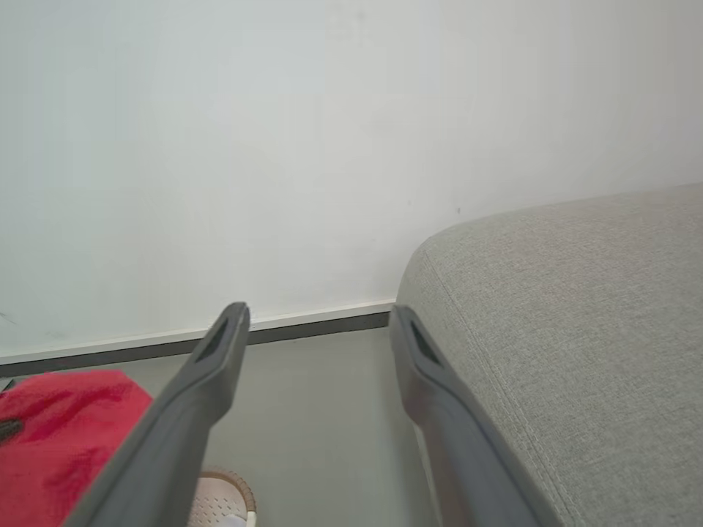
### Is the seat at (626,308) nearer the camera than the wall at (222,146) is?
Yes

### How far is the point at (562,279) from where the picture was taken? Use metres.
About 0.314 metres

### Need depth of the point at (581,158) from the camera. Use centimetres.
About 68.0 centimetres

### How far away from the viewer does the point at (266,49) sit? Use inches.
About 22.0 inches

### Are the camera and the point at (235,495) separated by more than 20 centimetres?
Yes

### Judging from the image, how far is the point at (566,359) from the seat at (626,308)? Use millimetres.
About 64 millimetres

